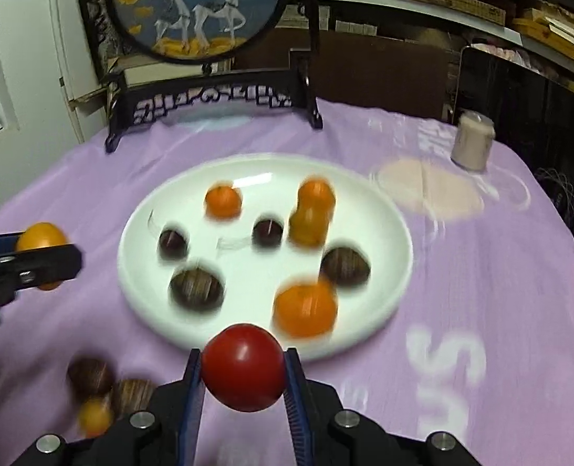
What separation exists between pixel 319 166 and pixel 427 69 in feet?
3.14

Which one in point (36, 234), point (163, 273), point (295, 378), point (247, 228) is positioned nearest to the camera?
point (295, 378)

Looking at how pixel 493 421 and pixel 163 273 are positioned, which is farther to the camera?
pixel 163 273

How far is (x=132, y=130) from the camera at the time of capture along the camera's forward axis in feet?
1.87

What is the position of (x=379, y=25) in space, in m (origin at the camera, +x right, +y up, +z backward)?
(0.373, 0.800, -1.016)

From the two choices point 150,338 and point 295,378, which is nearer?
point 295,378

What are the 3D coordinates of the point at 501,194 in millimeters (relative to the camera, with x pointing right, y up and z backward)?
(321, 67, -405)

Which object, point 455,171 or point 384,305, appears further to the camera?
point 455,171

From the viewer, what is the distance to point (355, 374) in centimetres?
20.6

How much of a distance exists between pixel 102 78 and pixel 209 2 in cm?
23.3

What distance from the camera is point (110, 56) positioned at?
1.26m

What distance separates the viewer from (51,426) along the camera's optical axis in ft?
0.49

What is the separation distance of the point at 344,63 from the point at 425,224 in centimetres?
97.4

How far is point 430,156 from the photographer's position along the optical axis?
489mm

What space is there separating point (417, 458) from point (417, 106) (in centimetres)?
123.6

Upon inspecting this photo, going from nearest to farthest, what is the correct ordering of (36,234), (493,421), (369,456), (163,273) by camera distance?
(369,456) < (36,234) < (493,421) < (163,273)

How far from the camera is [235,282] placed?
0.857ft

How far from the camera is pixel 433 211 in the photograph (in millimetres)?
359

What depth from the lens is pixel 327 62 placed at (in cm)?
110.0

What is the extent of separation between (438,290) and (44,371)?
34.1 centimetres

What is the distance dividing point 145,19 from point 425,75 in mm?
962

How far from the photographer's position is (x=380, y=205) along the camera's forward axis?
312 millimetres

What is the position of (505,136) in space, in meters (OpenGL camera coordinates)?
(0.809, 0.380, -0.952)
